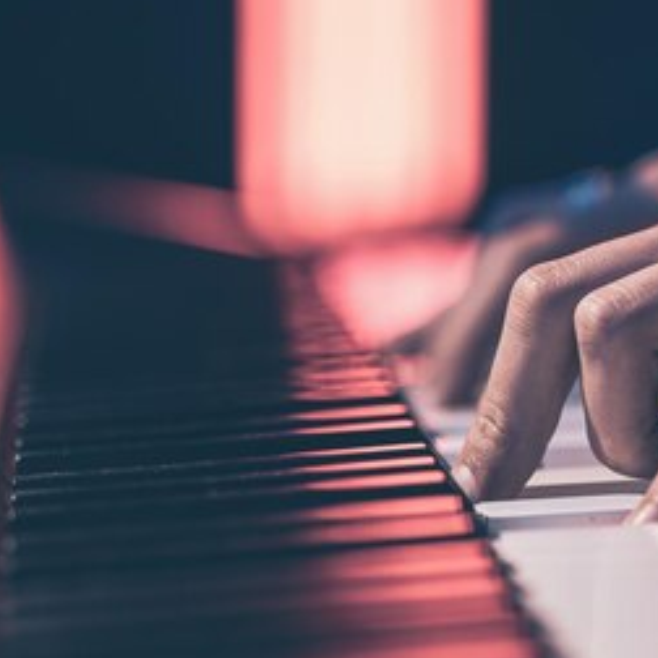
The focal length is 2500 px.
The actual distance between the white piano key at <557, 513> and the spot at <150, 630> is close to four inches.
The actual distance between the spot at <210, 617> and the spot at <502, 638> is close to two inches.
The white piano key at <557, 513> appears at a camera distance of twenty-two inches.
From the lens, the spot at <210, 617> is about nineteen inches away.
